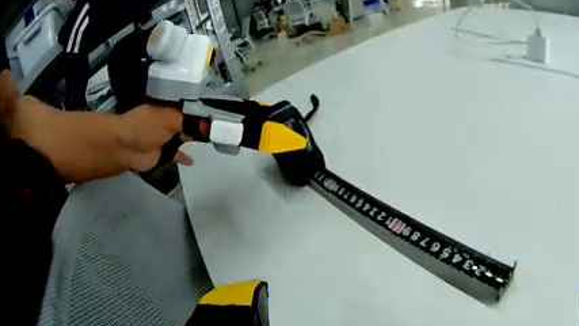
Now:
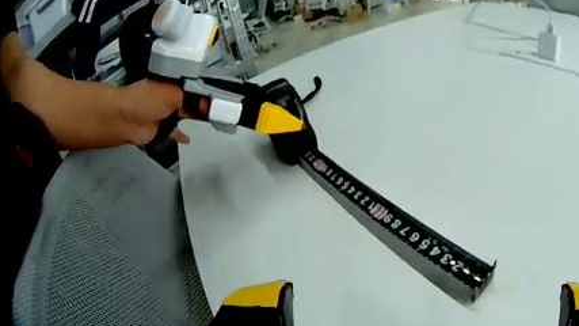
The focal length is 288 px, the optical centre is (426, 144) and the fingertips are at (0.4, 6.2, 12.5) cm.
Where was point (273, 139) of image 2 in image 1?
[277, 159]
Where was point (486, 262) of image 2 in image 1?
[506, 264]
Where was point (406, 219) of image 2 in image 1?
[424, 231]
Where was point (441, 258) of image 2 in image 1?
[463, 265]
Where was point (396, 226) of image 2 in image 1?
[416, 238]
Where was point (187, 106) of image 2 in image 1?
[188, 129]
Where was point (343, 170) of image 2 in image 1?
[356, 188]
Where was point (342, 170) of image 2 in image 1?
[354, 188]
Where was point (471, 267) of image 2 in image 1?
[492, 269]
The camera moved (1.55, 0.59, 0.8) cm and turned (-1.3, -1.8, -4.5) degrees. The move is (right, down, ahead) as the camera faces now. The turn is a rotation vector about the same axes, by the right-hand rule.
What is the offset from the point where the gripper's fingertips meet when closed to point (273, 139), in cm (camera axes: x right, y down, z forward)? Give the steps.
Match in image 1: (277, 159)
Lens distortion: too large to triangulate
Depth by eye ≈ 30.3 cm
Right of the camera ≈ -17.9 cm
Down from the camera ≈ -0.7 cm
Offset = (right, down, depth) - fingertips = (-17.9, -0.7, 30.3) - (0.4, 6.2, 12.5) = (-18.3, -6.9, 17.8) cm
Would closing now pinch that exact spot? no
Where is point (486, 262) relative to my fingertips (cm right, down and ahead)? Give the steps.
Match in image 1: (506, 264)
Lens distortion: too large to triangulate
Depth by eye ≈ 17.7 cm
Right of the camera ≈ 4.0 cm
Down from the camera ≈ 7.8 cm
Offset = (right, down, depth) - fingertips = (4.0, 7.8, 17.7) - (0.4, 6.2, 12.5) = (3.6, 1.6, 5.2) cm
Would closing now pinch that exact spot? no
